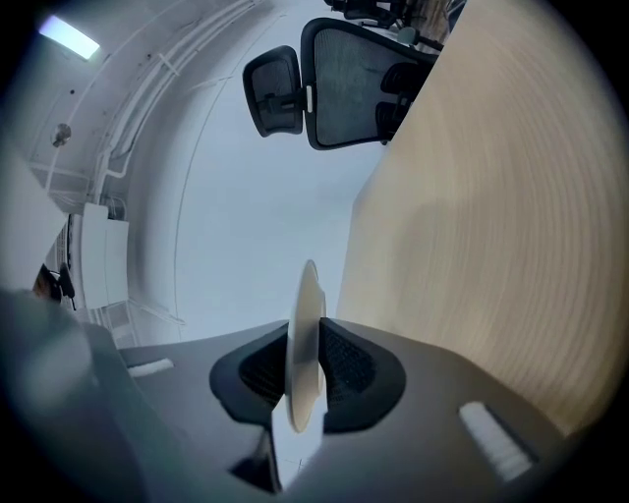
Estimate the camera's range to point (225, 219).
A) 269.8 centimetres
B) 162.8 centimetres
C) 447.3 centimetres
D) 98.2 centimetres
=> D
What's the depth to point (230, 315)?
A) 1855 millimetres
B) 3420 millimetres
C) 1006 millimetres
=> C
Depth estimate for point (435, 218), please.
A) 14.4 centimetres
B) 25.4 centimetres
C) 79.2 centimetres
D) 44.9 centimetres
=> A
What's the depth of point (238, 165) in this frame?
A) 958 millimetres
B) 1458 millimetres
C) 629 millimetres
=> A
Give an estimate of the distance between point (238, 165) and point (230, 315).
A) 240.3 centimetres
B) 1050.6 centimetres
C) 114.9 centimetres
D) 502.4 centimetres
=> C
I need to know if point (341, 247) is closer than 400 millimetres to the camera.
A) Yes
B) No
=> B
